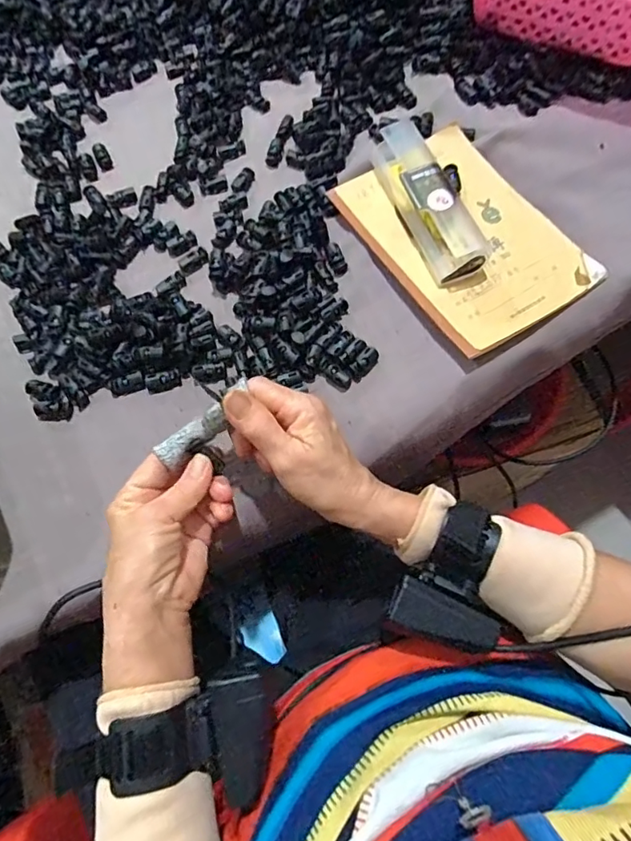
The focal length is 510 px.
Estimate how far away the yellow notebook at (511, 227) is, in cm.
44.5
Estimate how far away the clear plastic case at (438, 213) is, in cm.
44.3
